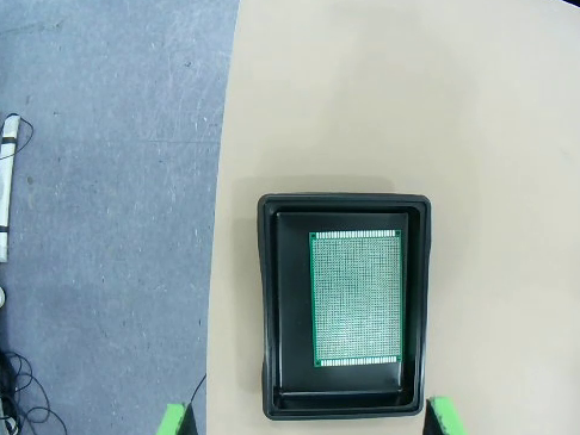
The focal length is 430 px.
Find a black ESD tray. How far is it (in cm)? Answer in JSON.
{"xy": [301, 390], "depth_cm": 38.1}
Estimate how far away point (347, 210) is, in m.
0.351
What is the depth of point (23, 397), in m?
1.272
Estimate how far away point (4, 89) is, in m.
1.121
